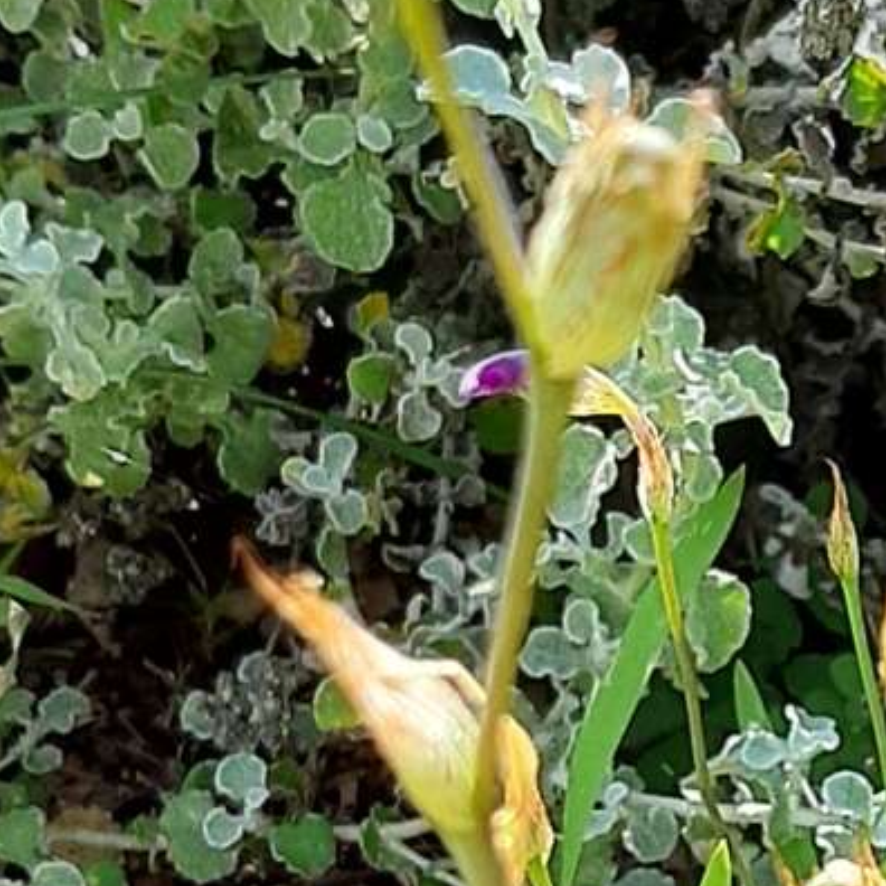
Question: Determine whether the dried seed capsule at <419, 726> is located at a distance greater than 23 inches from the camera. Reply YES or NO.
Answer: NO

